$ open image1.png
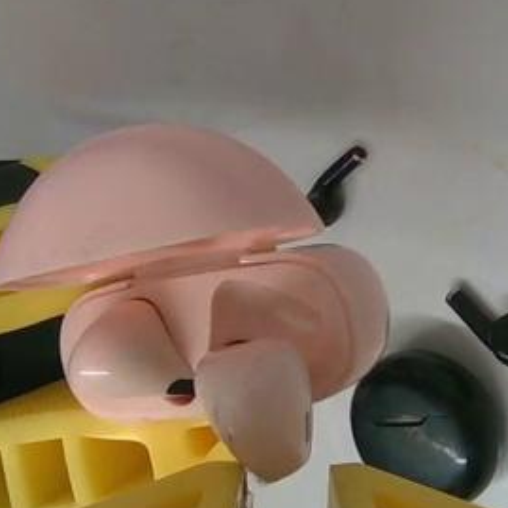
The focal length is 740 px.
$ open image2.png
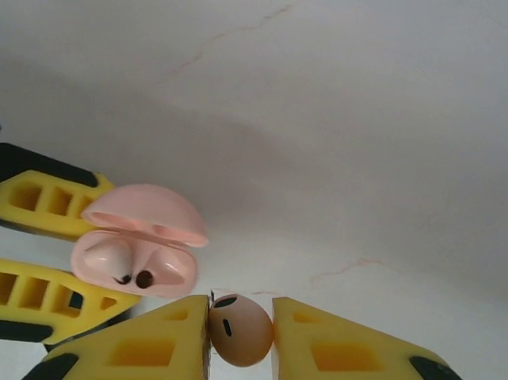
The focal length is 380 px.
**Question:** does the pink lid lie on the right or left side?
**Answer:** Left

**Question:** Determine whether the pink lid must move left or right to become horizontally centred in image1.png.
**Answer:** Right

